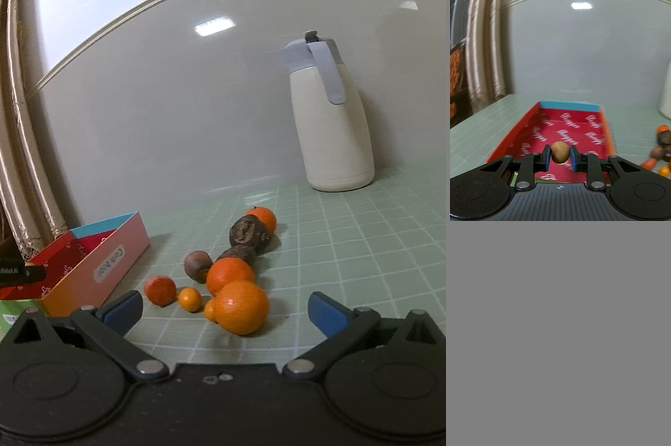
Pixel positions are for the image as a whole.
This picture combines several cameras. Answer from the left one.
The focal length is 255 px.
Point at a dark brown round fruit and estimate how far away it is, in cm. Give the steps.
Location: (197, 266)
Opposite edges: (191, 278), (202, 251)
Size in pixels = √((202 - 191)² + (278 - 251)²) = 29 px
Physical size ≈ 3.0 cm
Distance = focal length · physical size / size in pixels = 255 · 3.0 / 29 = 26.4 cm
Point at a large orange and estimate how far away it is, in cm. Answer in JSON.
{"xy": [242, 306], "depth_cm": 15.7}
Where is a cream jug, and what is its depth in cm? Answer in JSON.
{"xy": [330, 137], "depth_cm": 34.5}
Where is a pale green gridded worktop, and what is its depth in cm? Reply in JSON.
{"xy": [404, 247], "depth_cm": 20.0}
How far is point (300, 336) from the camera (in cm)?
15.5
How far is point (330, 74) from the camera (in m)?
0.272
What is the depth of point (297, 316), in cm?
17.4
